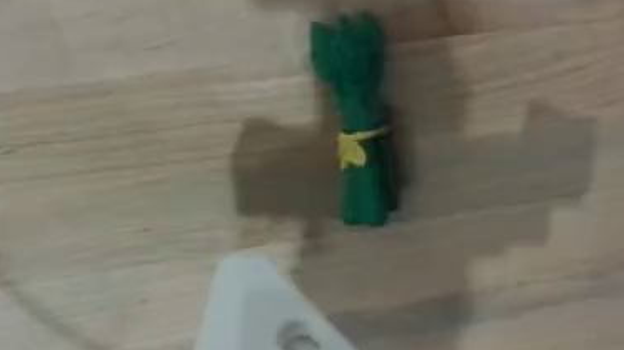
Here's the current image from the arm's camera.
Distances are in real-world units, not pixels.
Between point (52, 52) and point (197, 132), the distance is 2.8 in.
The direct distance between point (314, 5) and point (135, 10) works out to 3.2 in.
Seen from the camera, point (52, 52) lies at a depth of 11.4 in.
